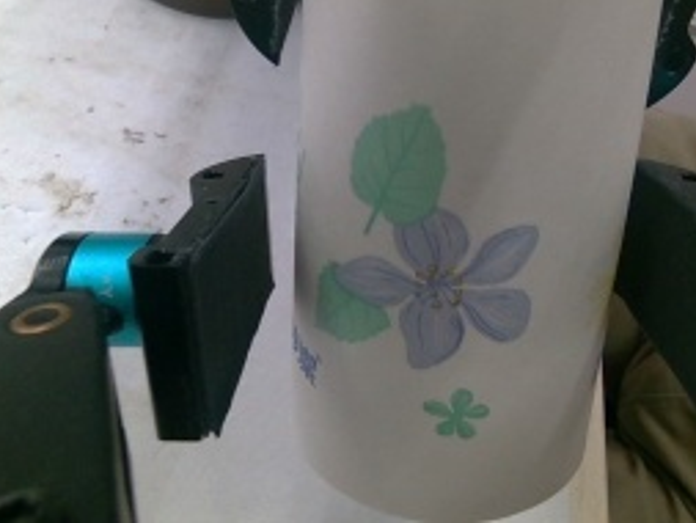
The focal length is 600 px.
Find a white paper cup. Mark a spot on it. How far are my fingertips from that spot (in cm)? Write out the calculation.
Where the fingertips would meet: at (441, 232), depth: about 11.4 cm
White paper cup: at (482, 9), depth: about 6.0 cm
Ahead = object depth - fingertip depth = 6.0 - 11.4 = -5.4 cm
Right of the fingertips: about 0.0 cm
Down from the fingertips: about -2.6 cm
Distance = sqrt(ahead^2 + right^2 + down^2) = sqrt((-5.4)^2 + 0.0^2 + (-2.6)^2) = 6.0 cm
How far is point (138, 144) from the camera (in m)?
0.219
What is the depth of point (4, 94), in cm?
22.4
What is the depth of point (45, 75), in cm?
23.0
